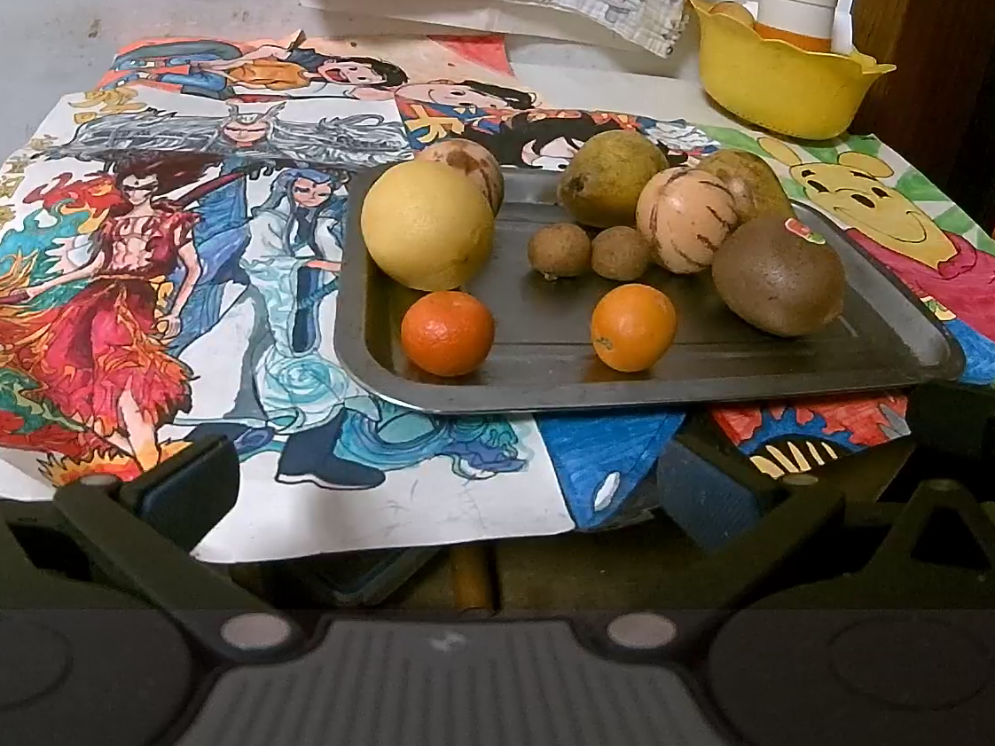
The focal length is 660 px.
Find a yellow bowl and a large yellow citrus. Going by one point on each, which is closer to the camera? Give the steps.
Yellow bowl: at (780, 83), depth ≈ 52.4 cm
Large yellow citrus: at (427, 225), depth ≈ 26.3 cm
Depths: 26.3 < 52.4
Closer: large yellow citrus
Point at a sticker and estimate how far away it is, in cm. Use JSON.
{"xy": [803, 231], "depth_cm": 27.3}
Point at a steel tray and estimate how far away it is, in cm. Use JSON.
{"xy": [887, 305], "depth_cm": 31.0}
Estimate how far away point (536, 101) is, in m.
0.547
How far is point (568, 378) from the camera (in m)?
0.252
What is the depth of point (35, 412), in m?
0.189
